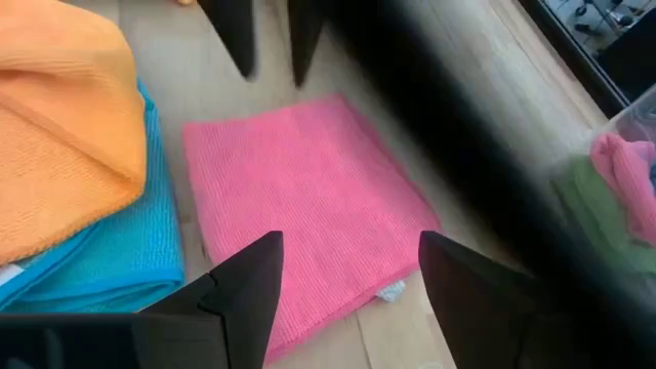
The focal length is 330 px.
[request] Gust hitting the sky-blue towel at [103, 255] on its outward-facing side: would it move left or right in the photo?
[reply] Right
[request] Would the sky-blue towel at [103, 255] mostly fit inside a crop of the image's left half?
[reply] Yes
